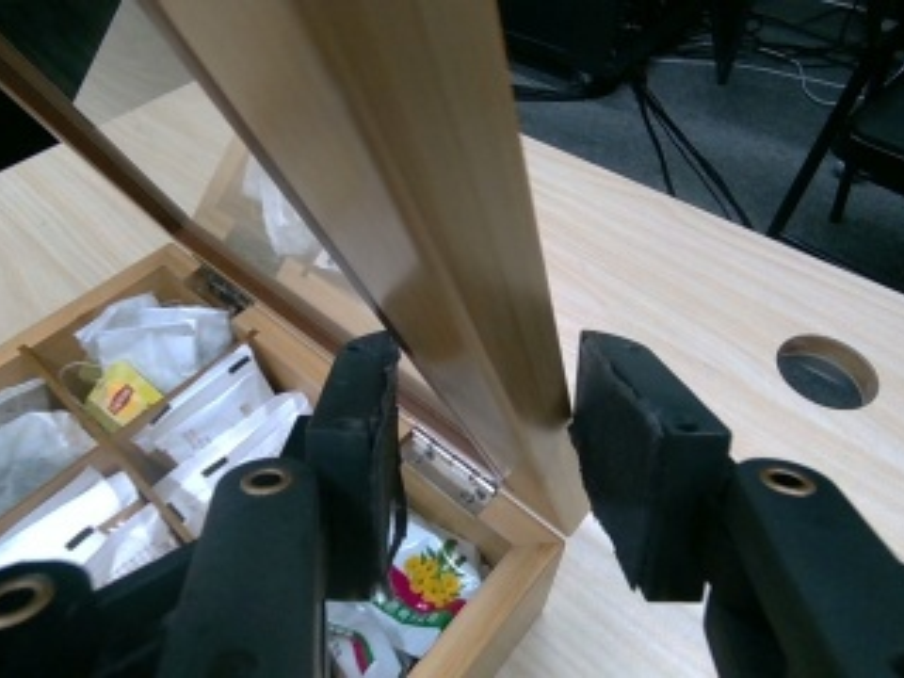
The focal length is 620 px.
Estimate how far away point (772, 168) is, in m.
1.464
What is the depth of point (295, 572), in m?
0.056
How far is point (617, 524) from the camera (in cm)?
8.5
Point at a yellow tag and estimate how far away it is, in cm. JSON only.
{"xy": [125, 394], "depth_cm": 25.5}
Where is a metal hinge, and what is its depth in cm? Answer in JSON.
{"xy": [442, 467], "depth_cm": 21.6}
